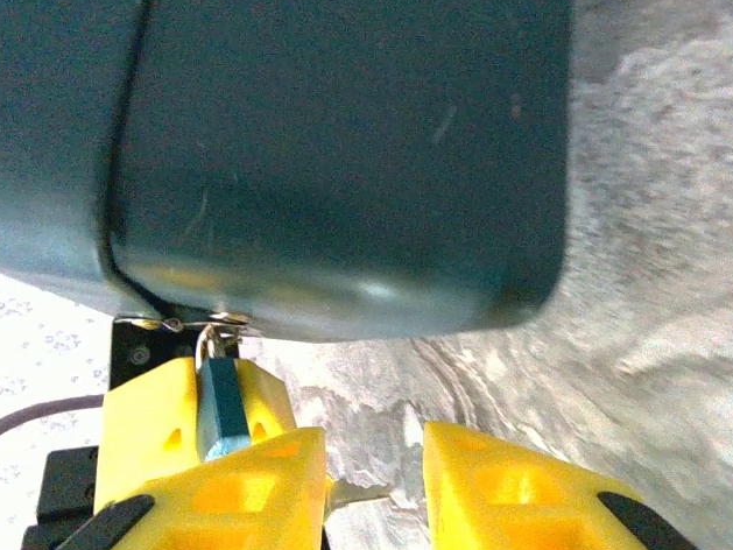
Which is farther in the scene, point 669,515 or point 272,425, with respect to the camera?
point 272,425

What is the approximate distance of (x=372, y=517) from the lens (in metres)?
0.238

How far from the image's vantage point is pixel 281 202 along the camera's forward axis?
2.44 inches

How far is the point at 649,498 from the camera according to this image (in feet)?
0.270

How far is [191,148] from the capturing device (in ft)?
0.203

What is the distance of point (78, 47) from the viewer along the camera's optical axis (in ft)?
0.202

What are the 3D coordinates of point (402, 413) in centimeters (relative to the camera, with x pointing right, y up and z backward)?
(1.5, -5.8, -19.2)

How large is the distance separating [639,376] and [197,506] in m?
0.078

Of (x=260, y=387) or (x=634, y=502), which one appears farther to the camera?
(x=260, y=387)

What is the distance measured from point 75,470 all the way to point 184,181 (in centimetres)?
14.5

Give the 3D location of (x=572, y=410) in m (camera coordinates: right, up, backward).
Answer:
(0.045, -0.030, -0.099)

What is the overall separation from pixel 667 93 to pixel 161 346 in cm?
18.9

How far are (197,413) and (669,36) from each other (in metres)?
0.129

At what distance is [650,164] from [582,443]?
0.193ft

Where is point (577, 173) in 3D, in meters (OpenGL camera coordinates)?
(0.044, 0.021, -0.094)

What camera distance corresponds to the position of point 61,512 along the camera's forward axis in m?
0.148

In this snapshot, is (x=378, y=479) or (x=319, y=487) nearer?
(x=319, y=487)

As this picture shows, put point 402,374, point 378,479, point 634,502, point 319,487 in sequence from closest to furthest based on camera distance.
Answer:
1. point 634,502
2. point 319,487
3. point 402,374
4. point 378,479

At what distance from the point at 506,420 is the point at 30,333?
2.449 ft

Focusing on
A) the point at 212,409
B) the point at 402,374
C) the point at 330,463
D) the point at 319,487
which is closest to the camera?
the point at 319,487

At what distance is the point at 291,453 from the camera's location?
7.8 centimetres

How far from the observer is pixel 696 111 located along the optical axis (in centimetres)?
7.0

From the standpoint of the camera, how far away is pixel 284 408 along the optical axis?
0.452 ft
